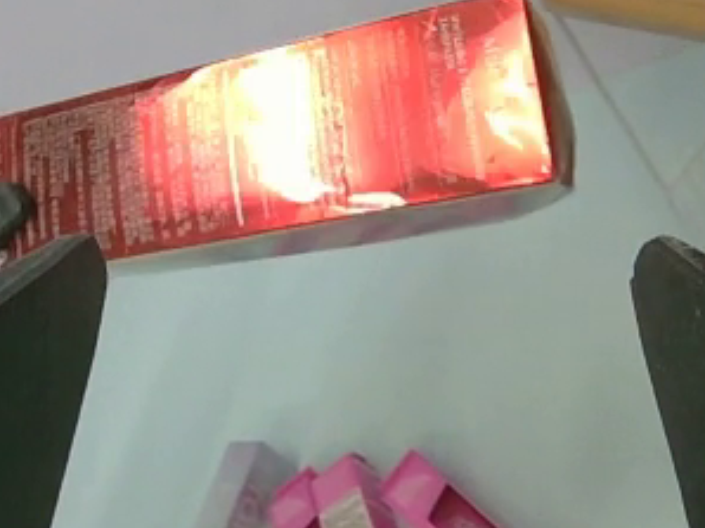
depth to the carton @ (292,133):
274 mm
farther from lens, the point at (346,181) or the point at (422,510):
the point at (422,510)
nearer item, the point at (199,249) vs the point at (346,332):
the point at (199,249)
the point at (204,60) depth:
877 mm
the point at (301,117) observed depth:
273 mm
